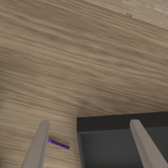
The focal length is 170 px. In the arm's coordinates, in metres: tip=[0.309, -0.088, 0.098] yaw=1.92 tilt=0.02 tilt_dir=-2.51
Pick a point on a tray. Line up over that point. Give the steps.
Tray: at (124, 143)
Spot straight below the gripper: (85, 69)
Error right in the image: about 0.073 m
Error up in the image: about -0.149 m
Image right, in the arm's axes = (cos(yaw), sin(yaw)) = (cos(1.92), sin(1.92)) = (-0.342, 0.940)
Image up, in the arm's axes = (-sin(yaw), cos(yaw)) = (-0.940, -0.342)
Move = error right * image right + error up * image up = 0.073 * (-0.342, 0.940) + (-0.149) * (-0.940, -0.342) = (0.115, 0.120) m
Goal = tip + move = (0.309, -0.088) + (0.115, 0.120) = (0.424, 0.032) m
Distance to move = sqrt(0.115^2 + 0.120^2) = 0.166 m
Lined up already (within 0.02 m)? 0.166 >= 0.02, so no
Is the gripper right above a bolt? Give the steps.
Bolt: at (57, 144)
Spot straight below the gripper: (85, 69)
Error right in the image: about -0.048 m
Error up in the image: about -0.146 m
Image right, in the arm's axes = (cos(yaw), sin(yaw)) = (cos(1.92), sin(1.92)) = (-0.342, 0.940)
Image up, in the arm's axes = (-sin(yaw), cos(yaw)) = (-0.940, -0.342)
Move = error right * image right + error up * image up = -0.048 * (-0.342, 0.940) + (-0.146) * (-0.940, -0.342) = (0.154, 0.005) m
Goal = tip + move = (0.309, -0.088) + (0.154, 0.005) = (0.463, -0.083) m
Distance to move = sqrt(0.154^2 + 0.005^2) = 0.154 m
Lined up (within 0.02 m)? 0.154 >= 0.02, so no
